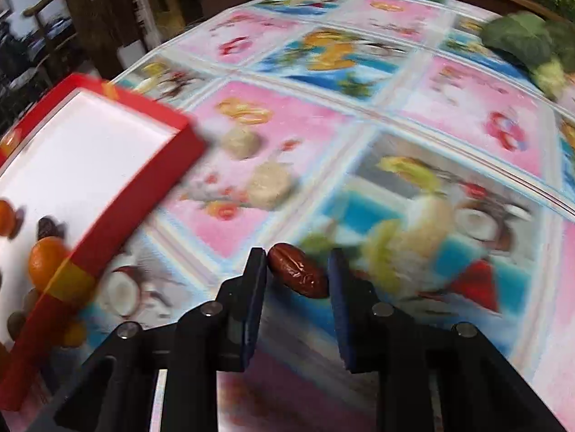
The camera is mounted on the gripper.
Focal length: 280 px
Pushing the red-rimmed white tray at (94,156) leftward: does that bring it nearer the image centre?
no
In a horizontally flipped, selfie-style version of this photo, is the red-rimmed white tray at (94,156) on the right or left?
right
